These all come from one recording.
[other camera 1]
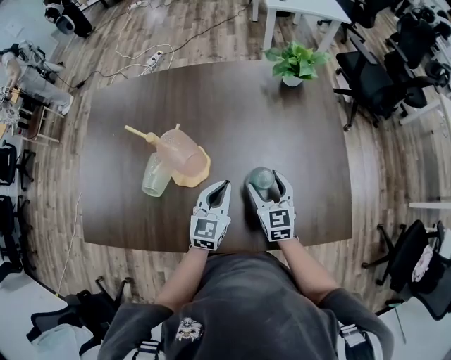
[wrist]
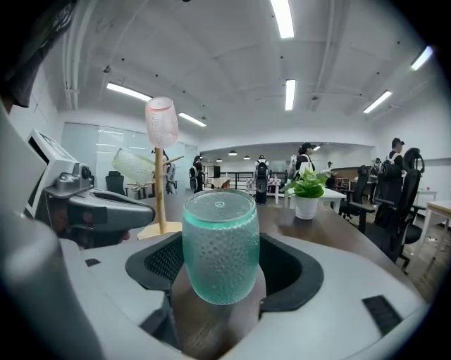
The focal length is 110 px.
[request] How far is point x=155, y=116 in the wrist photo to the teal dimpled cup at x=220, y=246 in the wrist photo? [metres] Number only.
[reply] 0.23
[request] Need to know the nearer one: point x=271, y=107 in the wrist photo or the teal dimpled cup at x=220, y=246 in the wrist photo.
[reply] teal dimpled cup at x=220, y=246 in the wrist photo
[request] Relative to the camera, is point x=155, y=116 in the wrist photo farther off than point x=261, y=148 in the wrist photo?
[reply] no
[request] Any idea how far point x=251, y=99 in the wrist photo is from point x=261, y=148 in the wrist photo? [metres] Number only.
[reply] 2.71
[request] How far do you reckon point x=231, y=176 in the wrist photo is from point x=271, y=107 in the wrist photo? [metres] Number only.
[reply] 3.47
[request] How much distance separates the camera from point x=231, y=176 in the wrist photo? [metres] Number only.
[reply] 5.22
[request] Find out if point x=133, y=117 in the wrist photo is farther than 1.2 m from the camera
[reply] yes
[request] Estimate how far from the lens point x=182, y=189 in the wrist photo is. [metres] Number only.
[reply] 4.47
